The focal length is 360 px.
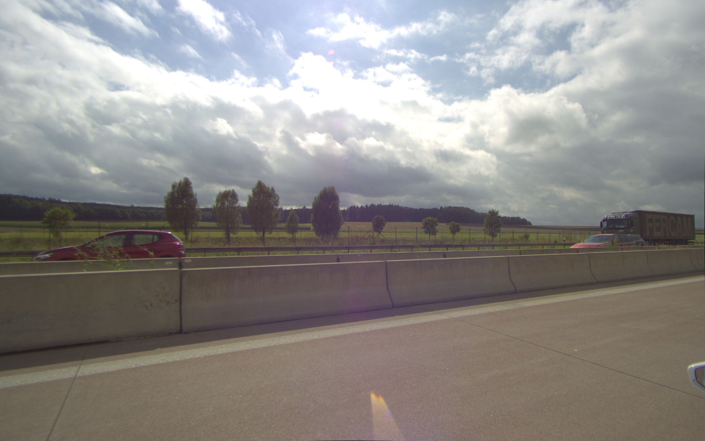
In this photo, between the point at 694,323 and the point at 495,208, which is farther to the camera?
the point at 495,208

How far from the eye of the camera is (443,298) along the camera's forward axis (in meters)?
7.24

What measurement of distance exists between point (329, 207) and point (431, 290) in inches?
2787

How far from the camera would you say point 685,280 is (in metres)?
10.3

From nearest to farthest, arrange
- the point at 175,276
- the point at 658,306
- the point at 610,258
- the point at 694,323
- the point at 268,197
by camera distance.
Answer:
1. the point at 175,276
2. the point at 694,323
3. the point at 658,306
4. the point at 610,258
5. the point at 268,197

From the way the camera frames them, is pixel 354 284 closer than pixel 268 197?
Yes

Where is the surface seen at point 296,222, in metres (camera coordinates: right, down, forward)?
(-12.11, -0.09, 75.15)

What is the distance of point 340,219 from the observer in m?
78.7

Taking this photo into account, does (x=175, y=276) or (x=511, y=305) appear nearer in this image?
(x=175, y=276)

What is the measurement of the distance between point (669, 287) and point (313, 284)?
30.2 feet

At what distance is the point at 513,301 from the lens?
7.11 metres

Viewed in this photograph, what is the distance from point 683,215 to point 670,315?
4969cm

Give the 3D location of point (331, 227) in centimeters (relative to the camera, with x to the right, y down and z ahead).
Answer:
(-514, 87, 7790)

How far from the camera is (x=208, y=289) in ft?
17.1

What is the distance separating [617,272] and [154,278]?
12.2 m

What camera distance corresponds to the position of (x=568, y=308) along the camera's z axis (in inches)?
261

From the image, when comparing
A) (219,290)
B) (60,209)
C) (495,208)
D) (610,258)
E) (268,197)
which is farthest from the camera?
(495,208)

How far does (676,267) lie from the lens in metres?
13.0

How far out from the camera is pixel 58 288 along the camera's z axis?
172 inches

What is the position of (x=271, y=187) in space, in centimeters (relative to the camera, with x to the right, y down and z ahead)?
(-1672, -692, 7250)

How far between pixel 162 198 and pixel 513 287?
219ft

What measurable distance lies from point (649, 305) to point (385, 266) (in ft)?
16.7

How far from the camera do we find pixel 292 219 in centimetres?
7494
